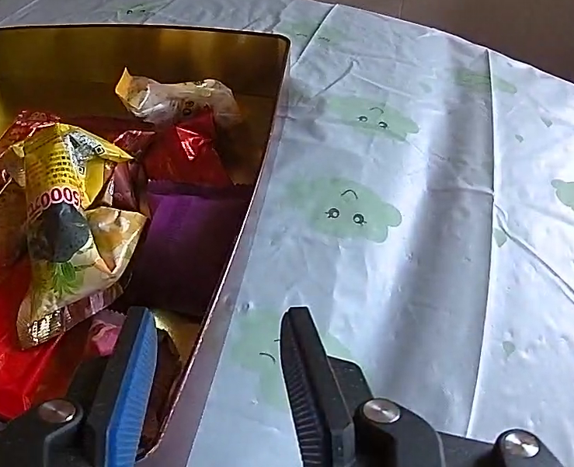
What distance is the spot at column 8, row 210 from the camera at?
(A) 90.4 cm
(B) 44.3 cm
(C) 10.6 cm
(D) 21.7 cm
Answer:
(D)
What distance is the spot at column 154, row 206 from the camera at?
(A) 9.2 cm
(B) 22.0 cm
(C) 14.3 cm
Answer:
(B)
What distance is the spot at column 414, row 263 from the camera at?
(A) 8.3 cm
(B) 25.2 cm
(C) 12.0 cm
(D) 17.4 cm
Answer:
(B)
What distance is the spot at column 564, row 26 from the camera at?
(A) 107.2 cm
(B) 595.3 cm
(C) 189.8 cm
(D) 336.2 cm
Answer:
(A)
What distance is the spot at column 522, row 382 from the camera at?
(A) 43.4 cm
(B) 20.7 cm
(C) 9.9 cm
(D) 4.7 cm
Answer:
(B)
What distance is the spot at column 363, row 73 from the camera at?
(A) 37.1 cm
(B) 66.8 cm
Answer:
(A)
